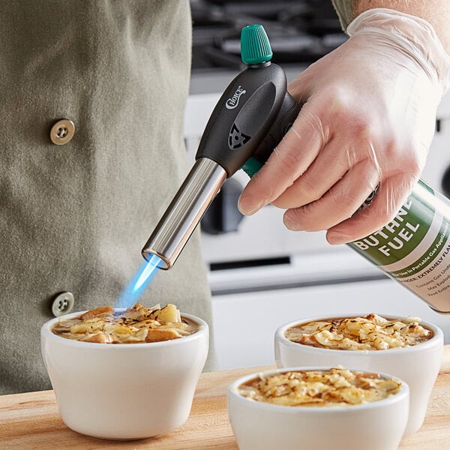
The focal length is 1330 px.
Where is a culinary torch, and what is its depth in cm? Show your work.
Pixel: (229, 142)
Endpoints: (157, 265), (268, 38)
Apparent size = √((268 - 157)² + (265 - 38)²) = 253 px
Real size ≈ 15.5 cm
Distance from the camera = focal length × real size / apparent size = 1330 × 15.5 / 253 = 81.5 cm
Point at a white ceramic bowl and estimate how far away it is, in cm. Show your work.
Pixel: (124, 382)
Endpoints: (52, 382), (198, 379)
Apparent size = √((198 - 52)² + (382 - 379)²) = 146 px
Real size ≈ 9.0 cm
Distance from the camera = focal length × real size / apparent size = 1330 × 9.0 / 146 = 82.0 cm
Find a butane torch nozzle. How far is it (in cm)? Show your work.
Pixel: (185, 211)
Endpoints: (158, 265), (215, 162)
Apparent size = √((215 - 158)² + (265 - 162)²) = 118 px
Real size ≈ 7.1 cm
Distance from the camera = focal length × real size / apparent size = 1330 × 7.1 / 118 = 80.0 cm
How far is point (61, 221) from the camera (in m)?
1.002
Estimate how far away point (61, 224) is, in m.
1.002
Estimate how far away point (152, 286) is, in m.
1.061
